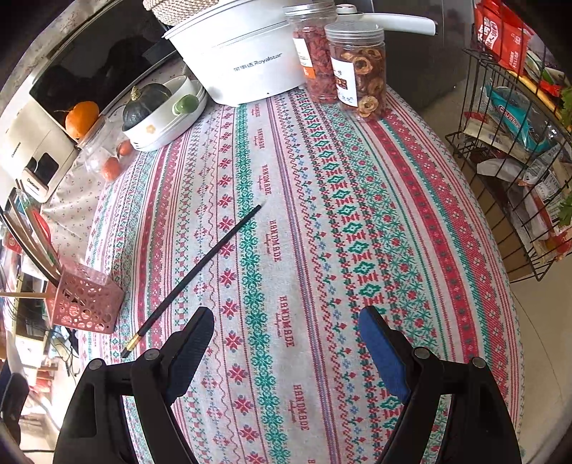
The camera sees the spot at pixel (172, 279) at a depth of 20.9cm.
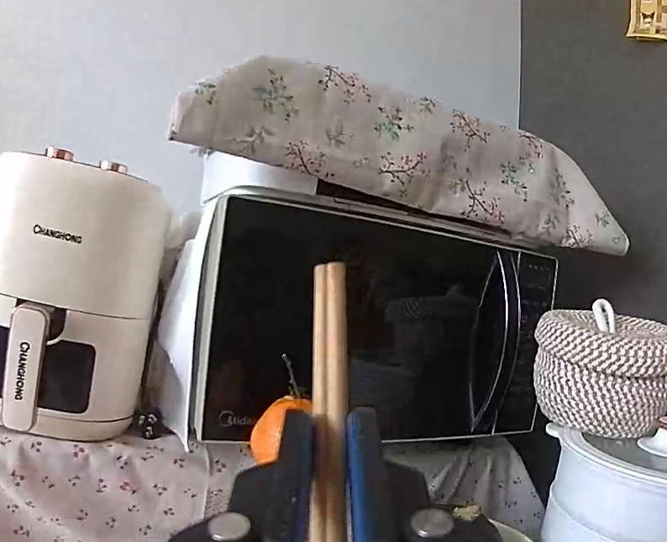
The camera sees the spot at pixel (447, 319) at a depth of 58.6cm.
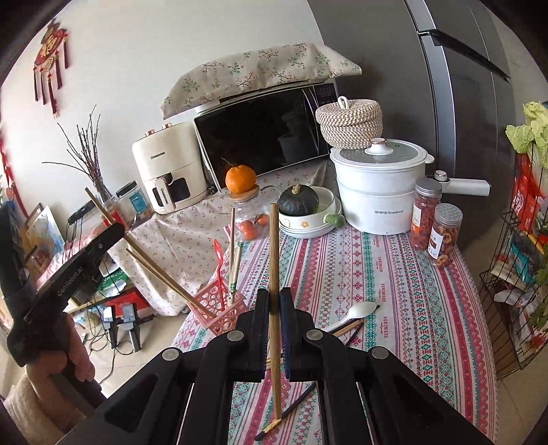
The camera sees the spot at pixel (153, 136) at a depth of 52.5cm.
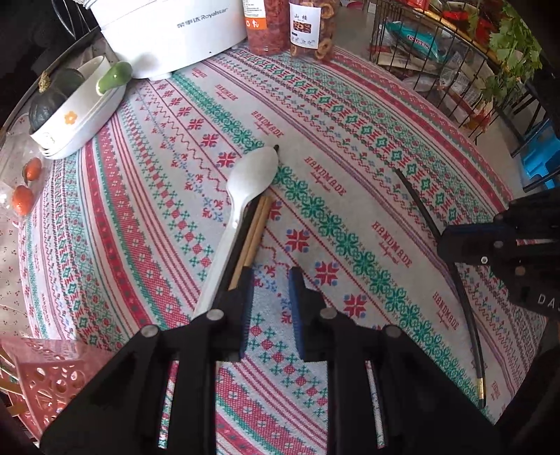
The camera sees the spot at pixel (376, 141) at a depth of 16.2cm.
